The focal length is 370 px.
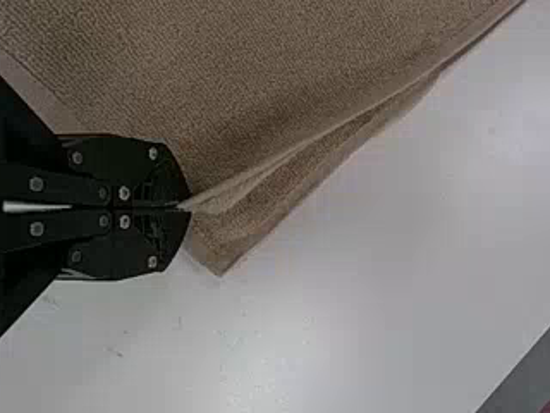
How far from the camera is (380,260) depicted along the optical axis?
10.08 inches

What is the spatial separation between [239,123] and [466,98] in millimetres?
158

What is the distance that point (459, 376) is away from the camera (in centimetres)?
29.6

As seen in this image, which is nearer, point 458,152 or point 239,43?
point 239,43

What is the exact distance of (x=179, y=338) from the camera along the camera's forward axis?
0.766 feet

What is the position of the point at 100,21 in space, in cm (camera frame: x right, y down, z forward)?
(-8.6, -9.1, 19.3)

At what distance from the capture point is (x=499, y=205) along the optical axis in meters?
0.272

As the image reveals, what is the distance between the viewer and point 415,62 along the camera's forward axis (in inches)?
9.01

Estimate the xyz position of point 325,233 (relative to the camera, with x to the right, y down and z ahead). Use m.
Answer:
(0.034, 0.017, 0.242)

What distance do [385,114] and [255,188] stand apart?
0.095m

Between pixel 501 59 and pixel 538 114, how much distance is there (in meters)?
0.057

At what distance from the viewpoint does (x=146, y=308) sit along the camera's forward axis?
8.87 inches

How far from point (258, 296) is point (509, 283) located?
0.211 m

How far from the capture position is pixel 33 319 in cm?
21.2

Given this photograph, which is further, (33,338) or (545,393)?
(545,393)

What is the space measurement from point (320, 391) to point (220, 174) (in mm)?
171

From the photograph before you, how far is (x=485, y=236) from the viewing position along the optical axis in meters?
0.275

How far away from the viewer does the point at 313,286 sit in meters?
0.248

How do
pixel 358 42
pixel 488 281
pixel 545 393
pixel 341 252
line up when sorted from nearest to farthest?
1. pixel 358 42
2. pixel 341 252
3. pixel 488 281
4. pixel 545 393

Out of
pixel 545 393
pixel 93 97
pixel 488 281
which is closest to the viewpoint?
pixel 93 97

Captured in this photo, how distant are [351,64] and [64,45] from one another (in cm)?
15.4

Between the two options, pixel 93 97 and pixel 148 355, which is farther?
pixel 148 355

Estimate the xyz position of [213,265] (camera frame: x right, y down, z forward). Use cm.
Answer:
(-3.5, 3.5, 22.5)
